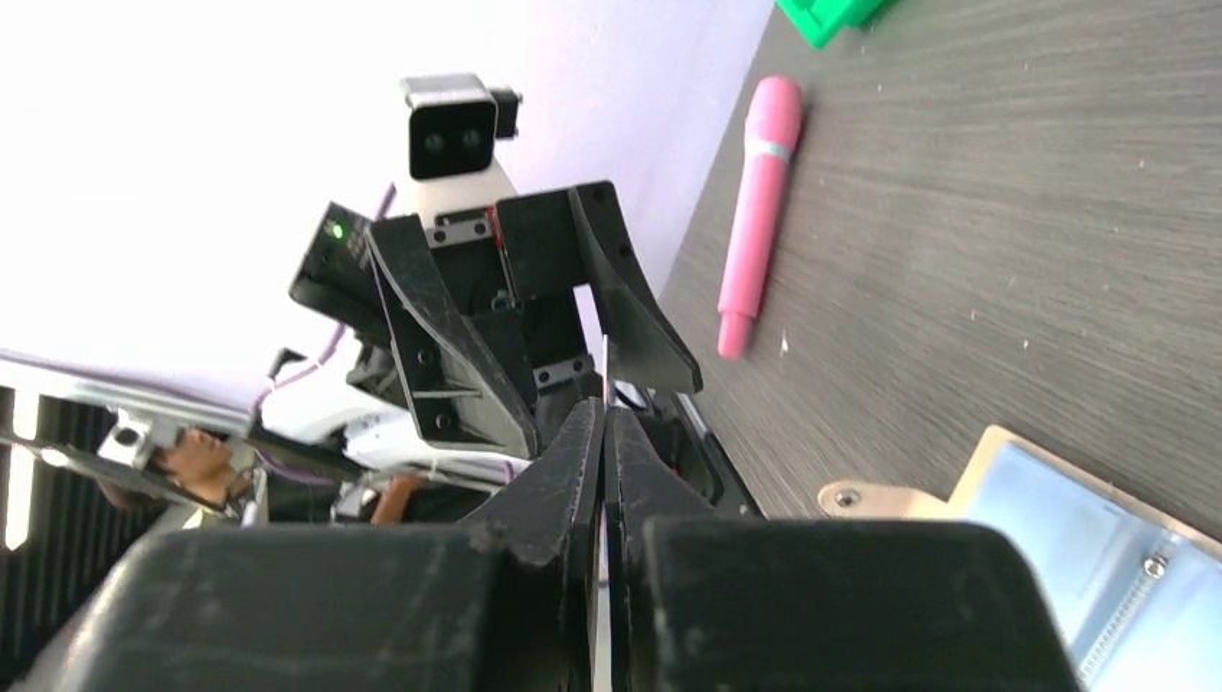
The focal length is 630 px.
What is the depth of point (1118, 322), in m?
0.23
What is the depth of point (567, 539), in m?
0.07
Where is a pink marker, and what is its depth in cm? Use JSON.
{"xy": [774, 114], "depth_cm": 50.3}
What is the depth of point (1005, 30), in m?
0.33
